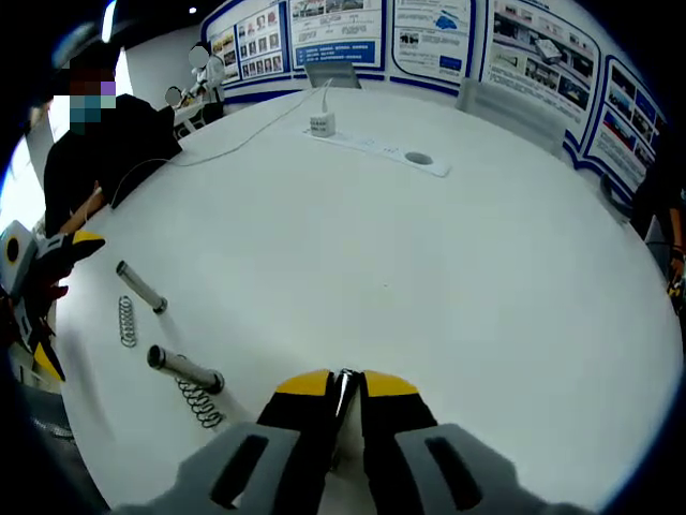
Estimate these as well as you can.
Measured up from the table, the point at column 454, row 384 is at 0mm.
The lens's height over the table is 136mm.
